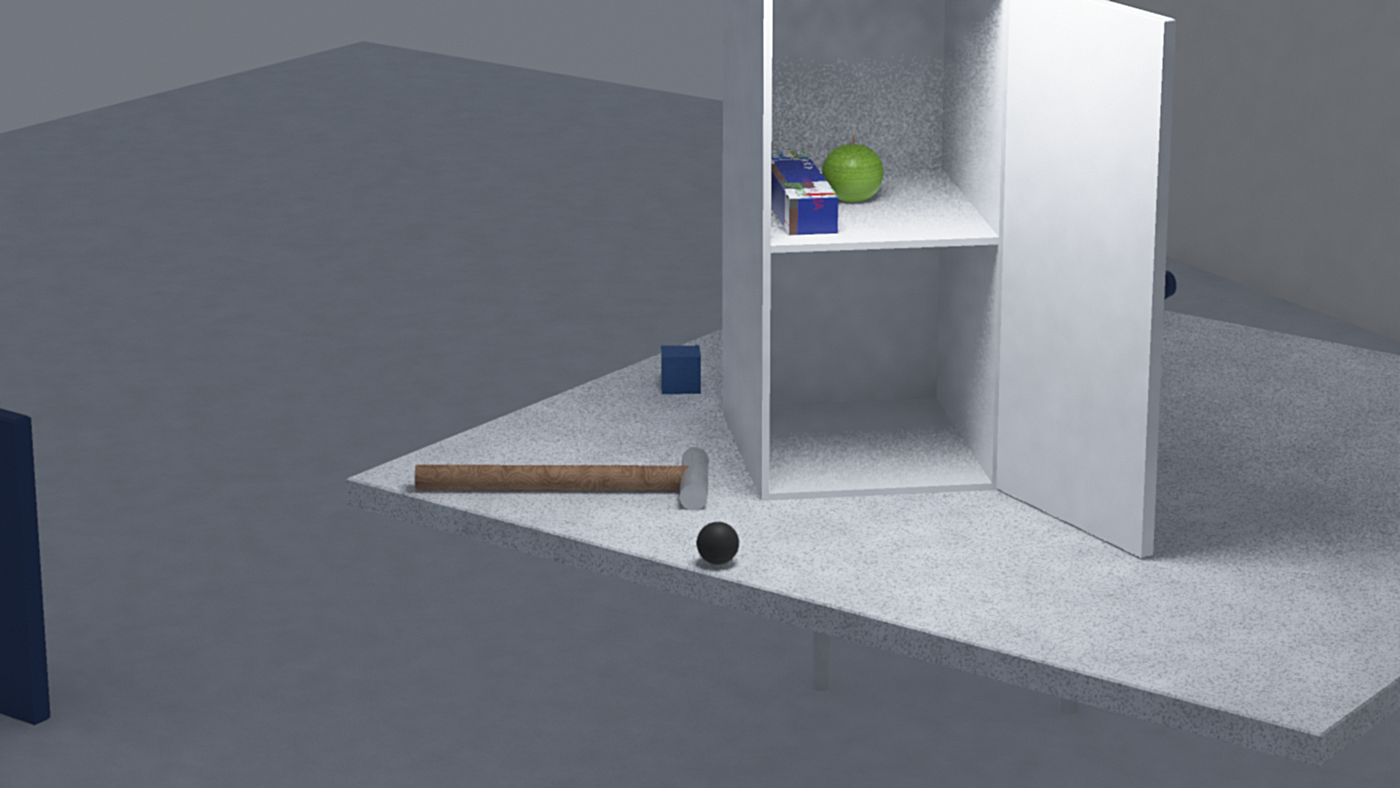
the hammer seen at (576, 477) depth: 3.3 m
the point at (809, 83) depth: 3.4 m
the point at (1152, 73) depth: 3.0 m
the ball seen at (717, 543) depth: 3.1 m
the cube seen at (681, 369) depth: 3.6 m
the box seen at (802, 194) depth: 3.2 m
